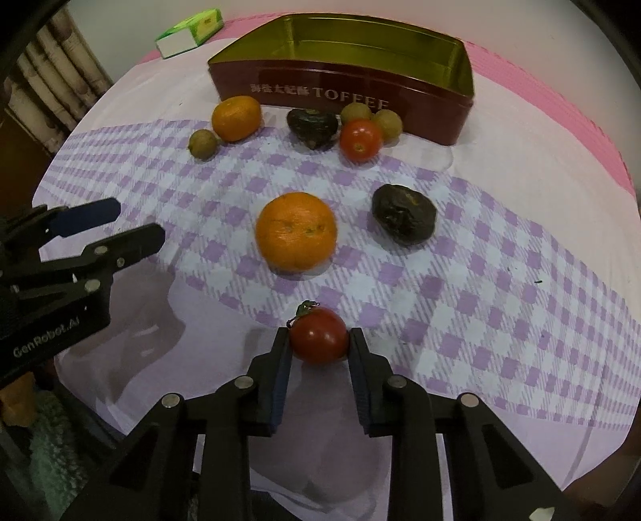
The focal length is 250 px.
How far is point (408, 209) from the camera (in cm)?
11.5
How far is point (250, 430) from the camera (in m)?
0.063
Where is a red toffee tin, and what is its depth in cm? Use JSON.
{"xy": [341, 90], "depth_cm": 15.0}
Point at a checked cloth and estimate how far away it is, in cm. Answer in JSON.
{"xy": [460, 280], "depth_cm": 12.9}
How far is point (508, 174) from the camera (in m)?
0.150
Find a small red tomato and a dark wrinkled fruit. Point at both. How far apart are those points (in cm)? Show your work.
Small red tomato: pixel (319, 336), depth: about 10.3 cm
Dark wrinkled fruit: pixel (404, 213), depth: about 11.5 cm
Offset across the image: about 7.0 cm
Depth offset = 11.5 - 10.3 = 1.2 cm
Straight-line distance = sqrt(offset across the image^2 + depth offset^2) = sqrt(7.0^2 + 1.2^2) = 7.1 cm
